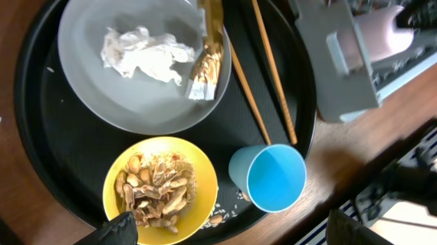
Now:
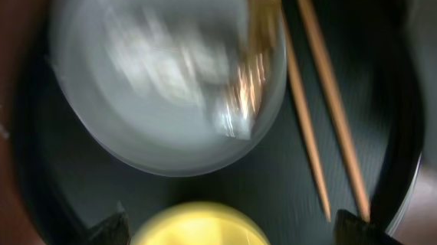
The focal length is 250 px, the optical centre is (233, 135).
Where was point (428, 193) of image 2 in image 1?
[325, 130]
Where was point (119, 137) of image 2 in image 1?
[115, 112]
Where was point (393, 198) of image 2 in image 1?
[307, 134]
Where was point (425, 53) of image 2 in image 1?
[312, 40]
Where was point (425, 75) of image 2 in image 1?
[314, 54]
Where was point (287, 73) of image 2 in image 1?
[233, 57]
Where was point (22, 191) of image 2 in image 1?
[34, 167]
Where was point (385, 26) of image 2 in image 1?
[288, 24]
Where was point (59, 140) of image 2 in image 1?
[59, 121]
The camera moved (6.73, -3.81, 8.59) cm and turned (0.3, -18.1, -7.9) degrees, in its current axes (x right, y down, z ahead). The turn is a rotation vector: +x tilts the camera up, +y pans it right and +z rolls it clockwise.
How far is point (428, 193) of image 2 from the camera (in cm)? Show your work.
Match in image 1: (325, 130)
Lens distortion: small
With the camera's turn undone = (325, 130) rotated by (-0.3, 18.1, 7.9) degrees = (430, 152)
Disparity in y = 152 − 193 = -41 px
Pixels from centre = 152 − 135 = 17 px
Depth = (focal length × move down − pixels from centre × move ahead) ÷ disparity = (250 × (-3.81) − 17 × 8.59) ÷ (-41) = (-952.5 − 146.03) ÷ (-41) = -1098.53 ÷ (-41) = 26.8 cm
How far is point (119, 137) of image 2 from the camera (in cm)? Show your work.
Match in image 1: (115, 112)
Lens distortion: small
With the camera's turn undone = (115, 112) rotated by (-0.3, 18.1, 7.9) degrees = (205, 106)
Disparity in x = 205 − 119 = 86 px
Pixels from centre = 205 − 233 = -28 px
Depth = (focal length × move right − pixels from centre × move ahead) ÷ disparity = (250 × 6.73 − (-28) × 8.59) ÷ 86 = (1682.5 − (-240.52)) ÷ 86 = 1923.02 ÷ 86 = 22.4 cm
